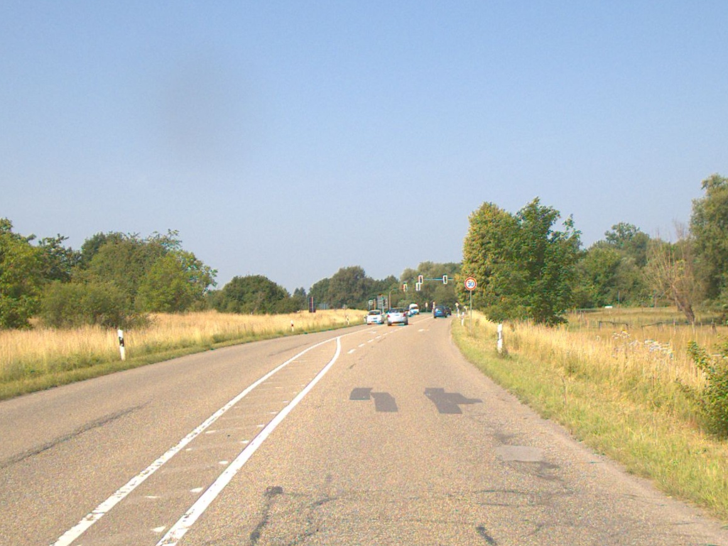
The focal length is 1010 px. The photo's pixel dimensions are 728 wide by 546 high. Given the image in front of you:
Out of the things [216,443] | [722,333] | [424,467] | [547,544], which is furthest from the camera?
[722,333]

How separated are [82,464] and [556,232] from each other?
138 feet

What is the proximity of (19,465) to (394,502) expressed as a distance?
13.4ft

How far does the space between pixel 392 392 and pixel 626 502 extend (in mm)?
10526

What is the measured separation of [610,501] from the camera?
8302mm

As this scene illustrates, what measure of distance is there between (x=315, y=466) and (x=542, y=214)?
130 feet

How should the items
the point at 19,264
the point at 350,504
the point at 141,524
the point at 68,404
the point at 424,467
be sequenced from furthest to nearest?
the point at 19,264, the point at 68,404, the point at 424,467, the point at 350,504, the point at 141,524

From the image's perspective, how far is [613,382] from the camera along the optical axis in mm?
19900

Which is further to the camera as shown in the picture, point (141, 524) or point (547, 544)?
point (141, 524)

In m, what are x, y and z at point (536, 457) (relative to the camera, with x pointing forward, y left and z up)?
(10.74, -1.84, -1.88)

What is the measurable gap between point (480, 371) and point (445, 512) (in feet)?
56.8

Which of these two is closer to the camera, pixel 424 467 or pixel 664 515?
pixel 664 515

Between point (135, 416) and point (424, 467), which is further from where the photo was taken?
point (135, 416)

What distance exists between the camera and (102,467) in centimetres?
969

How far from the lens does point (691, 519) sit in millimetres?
7499

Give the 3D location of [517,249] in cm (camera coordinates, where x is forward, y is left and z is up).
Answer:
(4819, -732, 108)

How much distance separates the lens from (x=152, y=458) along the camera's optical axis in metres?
10.4

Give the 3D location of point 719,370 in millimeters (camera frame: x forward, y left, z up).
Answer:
(12668, -4461, -1165)

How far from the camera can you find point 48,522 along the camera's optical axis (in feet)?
23.7

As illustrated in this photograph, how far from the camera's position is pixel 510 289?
4876 centimetres

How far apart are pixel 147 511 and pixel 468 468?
349cm

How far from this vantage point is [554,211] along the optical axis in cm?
4832

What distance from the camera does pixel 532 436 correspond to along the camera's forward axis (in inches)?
494
